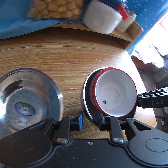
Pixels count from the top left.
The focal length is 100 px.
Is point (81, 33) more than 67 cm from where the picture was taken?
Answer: No
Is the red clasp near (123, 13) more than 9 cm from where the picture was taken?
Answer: Yes
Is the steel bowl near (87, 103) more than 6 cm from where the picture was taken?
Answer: Yes
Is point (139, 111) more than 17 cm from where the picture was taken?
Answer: Yes
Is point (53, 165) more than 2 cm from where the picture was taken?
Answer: Yes
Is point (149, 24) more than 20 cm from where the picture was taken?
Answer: Yes
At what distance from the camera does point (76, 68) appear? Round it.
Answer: 27 cm
